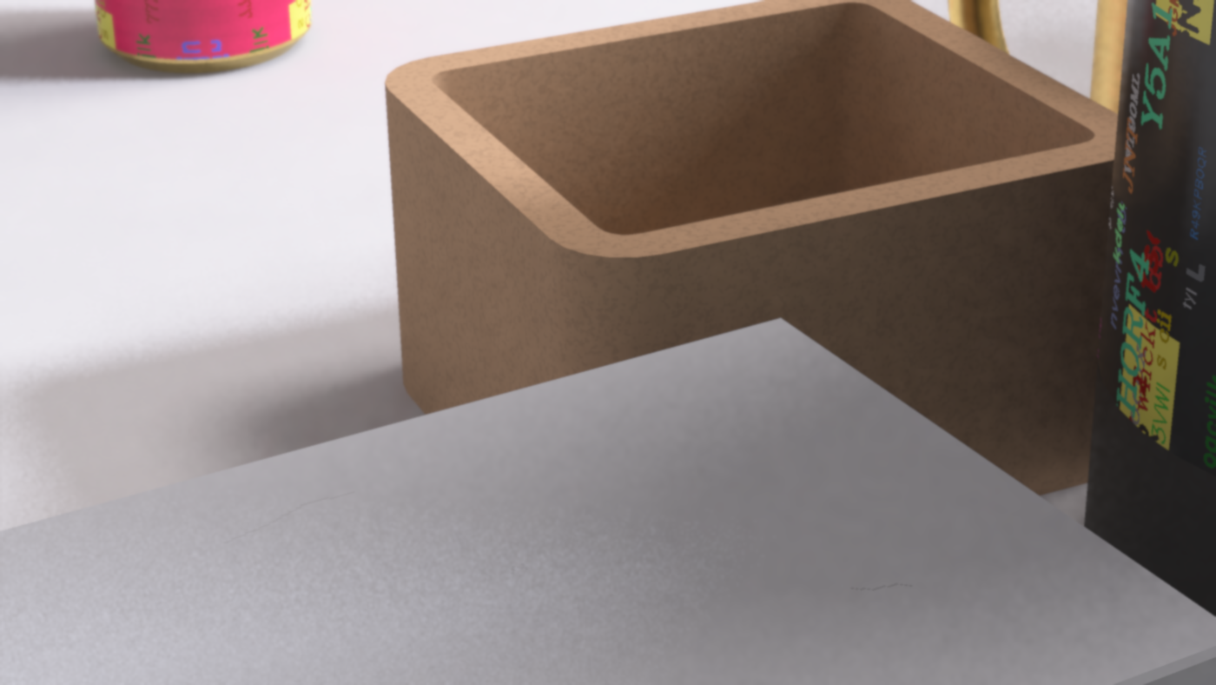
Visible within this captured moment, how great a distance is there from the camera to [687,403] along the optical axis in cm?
31.5

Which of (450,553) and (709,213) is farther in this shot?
(709,213)

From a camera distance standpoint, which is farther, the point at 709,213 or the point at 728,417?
the point at 709,213

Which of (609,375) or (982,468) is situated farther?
(609,375)

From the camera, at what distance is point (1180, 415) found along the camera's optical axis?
32.4 centimetres

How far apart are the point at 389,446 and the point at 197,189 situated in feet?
0.740

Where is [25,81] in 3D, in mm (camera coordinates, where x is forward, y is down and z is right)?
(580, -63, -141)

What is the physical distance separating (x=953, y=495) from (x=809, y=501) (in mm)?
18

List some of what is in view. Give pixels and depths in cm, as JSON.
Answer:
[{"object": "bin", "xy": [746, 133], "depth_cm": 44.6}]

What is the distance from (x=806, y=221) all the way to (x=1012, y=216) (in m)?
0.036

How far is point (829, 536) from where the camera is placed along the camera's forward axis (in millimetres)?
285

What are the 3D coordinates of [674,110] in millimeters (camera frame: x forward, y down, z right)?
(437, -42, 12)

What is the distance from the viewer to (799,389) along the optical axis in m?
0.318

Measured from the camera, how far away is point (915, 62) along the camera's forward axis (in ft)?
1.414

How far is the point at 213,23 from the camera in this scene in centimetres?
57.3

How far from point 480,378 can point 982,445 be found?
0.082 meters

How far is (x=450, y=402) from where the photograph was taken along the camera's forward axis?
0.410 metres

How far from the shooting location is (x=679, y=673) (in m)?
0.260
